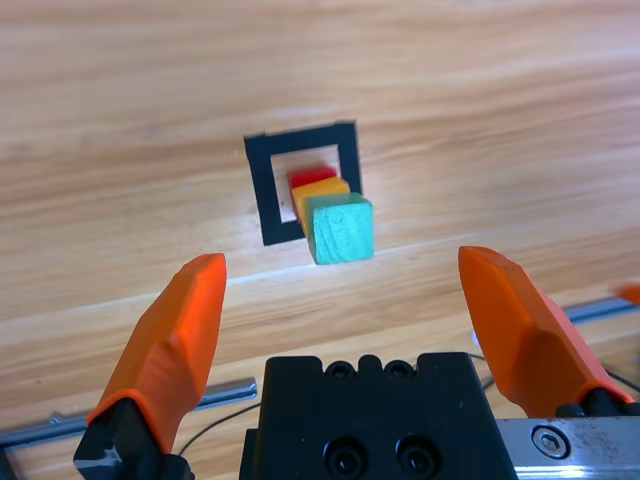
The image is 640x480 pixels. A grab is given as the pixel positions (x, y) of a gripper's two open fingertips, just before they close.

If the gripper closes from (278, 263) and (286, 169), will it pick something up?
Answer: No

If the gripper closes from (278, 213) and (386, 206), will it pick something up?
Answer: Yes

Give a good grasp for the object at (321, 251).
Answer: [[291, 229], [376, 211]]

